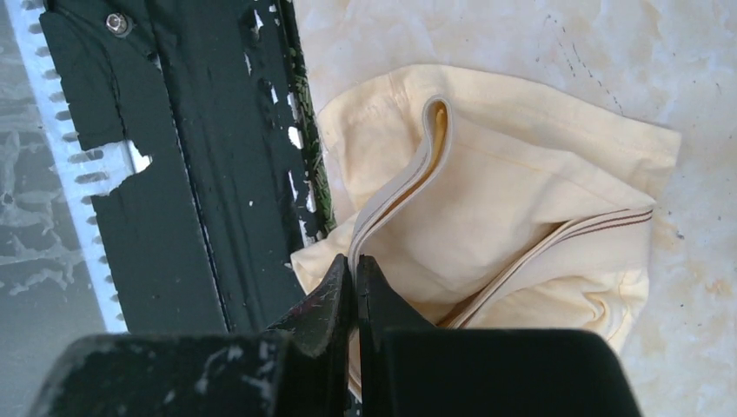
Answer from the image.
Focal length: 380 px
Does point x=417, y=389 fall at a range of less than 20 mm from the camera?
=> no
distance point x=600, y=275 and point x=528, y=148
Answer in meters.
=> about 0.080 m
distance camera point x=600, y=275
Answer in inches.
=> about 7.8 in
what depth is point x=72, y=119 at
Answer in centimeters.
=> about 18.6 cm
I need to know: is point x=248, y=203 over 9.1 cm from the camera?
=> yes
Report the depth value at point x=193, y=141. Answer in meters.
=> about 0.192 m
